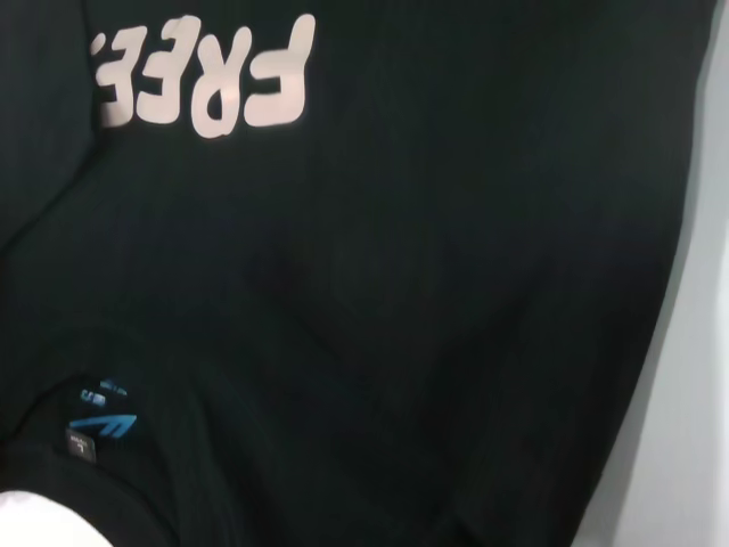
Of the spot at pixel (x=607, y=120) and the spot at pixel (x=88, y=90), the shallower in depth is the spot at pixel (x=607, y=120).
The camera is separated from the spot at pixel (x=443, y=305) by 24 cm.
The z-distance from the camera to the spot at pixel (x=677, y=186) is 21 cm.
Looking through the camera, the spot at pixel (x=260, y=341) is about 28 cm away.
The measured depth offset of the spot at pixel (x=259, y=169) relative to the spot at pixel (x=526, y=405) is 8 cm.
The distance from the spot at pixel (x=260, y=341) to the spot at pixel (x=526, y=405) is 11 cm.
